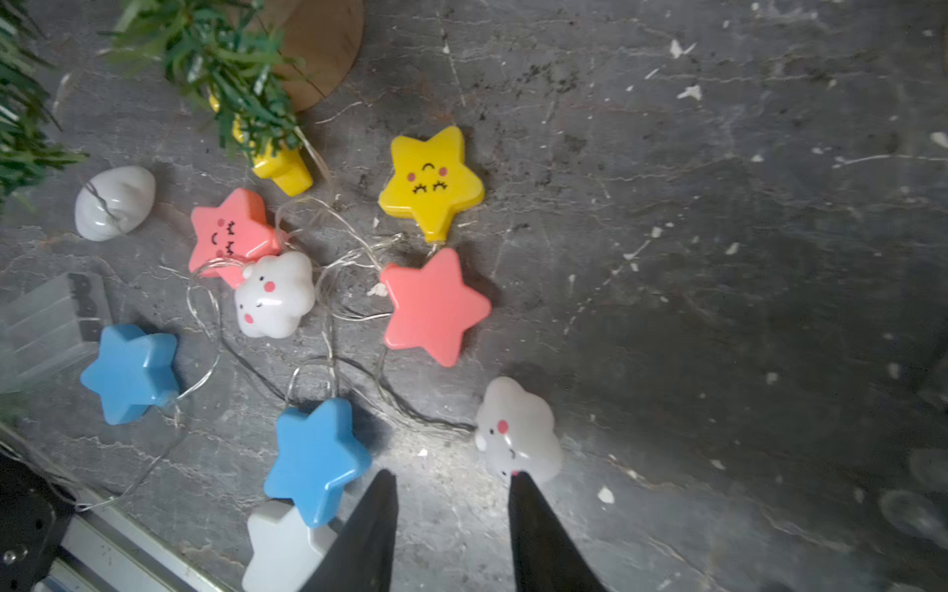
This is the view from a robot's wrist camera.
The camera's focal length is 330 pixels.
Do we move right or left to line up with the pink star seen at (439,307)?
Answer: left
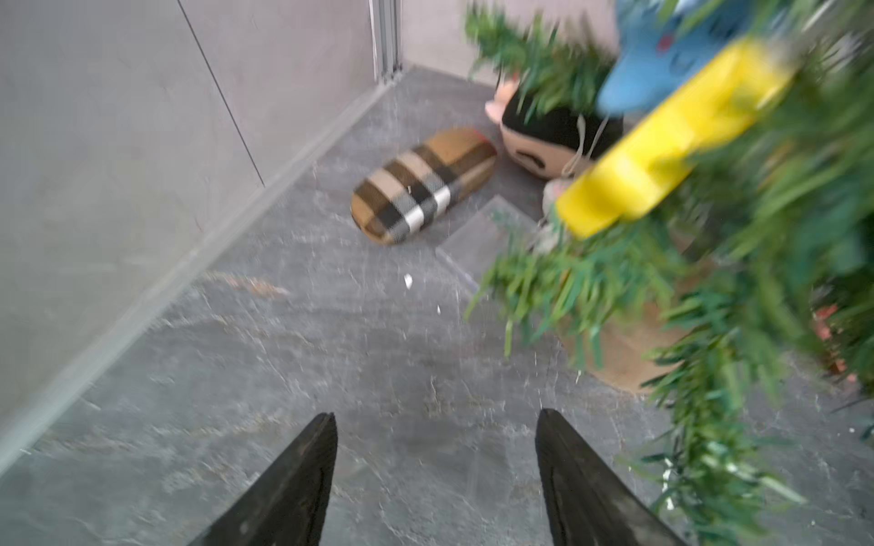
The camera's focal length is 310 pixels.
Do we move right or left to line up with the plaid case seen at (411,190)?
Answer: left
